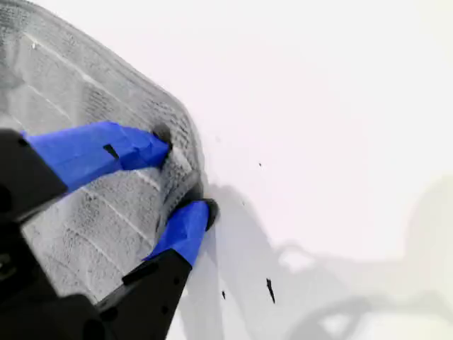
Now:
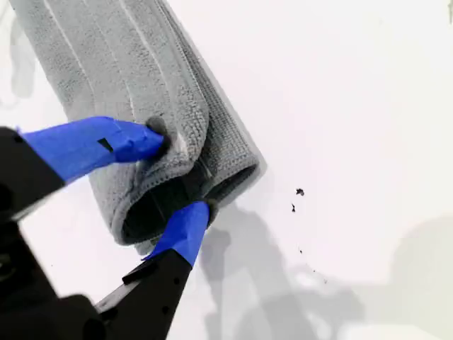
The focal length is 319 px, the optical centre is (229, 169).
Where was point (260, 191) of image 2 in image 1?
out of view
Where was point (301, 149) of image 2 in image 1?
out of view
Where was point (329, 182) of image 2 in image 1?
out of view
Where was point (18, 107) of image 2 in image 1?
out of view
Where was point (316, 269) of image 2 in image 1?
out of view
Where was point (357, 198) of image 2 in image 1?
out of view
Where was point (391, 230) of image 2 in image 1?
out of view
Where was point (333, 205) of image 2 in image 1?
out of view
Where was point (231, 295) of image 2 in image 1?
out of view
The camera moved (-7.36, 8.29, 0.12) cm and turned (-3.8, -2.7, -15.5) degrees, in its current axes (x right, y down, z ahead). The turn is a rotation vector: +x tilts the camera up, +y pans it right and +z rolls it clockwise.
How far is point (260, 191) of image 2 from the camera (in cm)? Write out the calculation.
Match in image 1: out of view, so can't triangulate
Depth by eye ≈ 17.3 cm
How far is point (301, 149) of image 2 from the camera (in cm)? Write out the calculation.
Match in image 1: out of view, so can't triangulate
Depth by eye ≈ 16.0 cm
